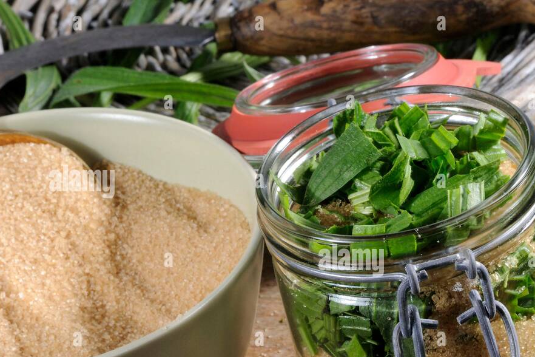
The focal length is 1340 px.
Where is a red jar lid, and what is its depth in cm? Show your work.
Location: (336, 86)
Opposite edges: (216, 126), (497, 62)
Size in pixels = sqrt((497 - 216)^2 + (126 - 62)^2) = 288 px
True size ≈ 12.4 cm
Distance = focal length * true size / size in pixels = 1340 * 12.4 / 288 = 57.7 cm
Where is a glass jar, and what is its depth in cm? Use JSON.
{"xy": [399, 304], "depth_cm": 39.9}
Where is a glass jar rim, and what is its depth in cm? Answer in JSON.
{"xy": [429, 229], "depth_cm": 39.7}
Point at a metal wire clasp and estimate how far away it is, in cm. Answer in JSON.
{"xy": [484, 317], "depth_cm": 39.9}
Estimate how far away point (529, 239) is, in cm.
42.7
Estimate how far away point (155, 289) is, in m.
0.482
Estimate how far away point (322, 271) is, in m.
0.415
